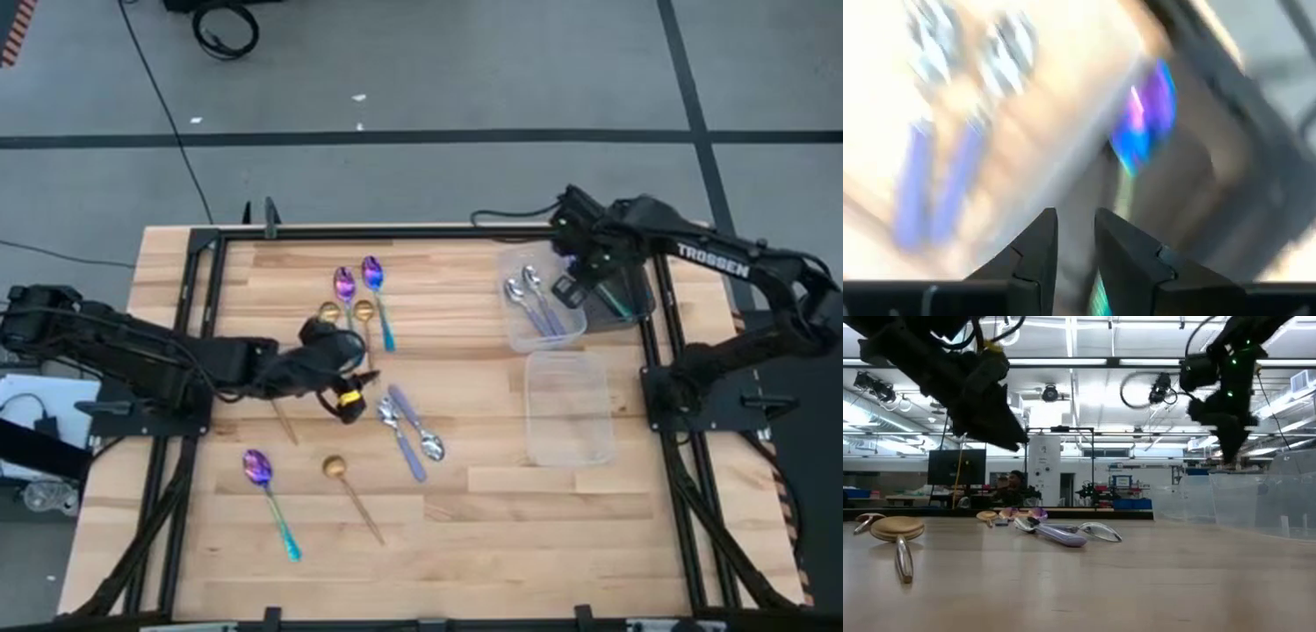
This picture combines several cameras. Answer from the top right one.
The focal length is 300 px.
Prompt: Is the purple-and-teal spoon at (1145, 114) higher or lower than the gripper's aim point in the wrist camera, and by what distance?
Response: Up 1.1 cm.

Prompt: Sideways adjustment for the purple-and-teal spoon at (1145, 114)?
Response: Right 6.5 cm.

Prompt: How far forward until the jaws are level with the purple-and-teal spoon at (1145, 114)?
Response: 14.6 cm.

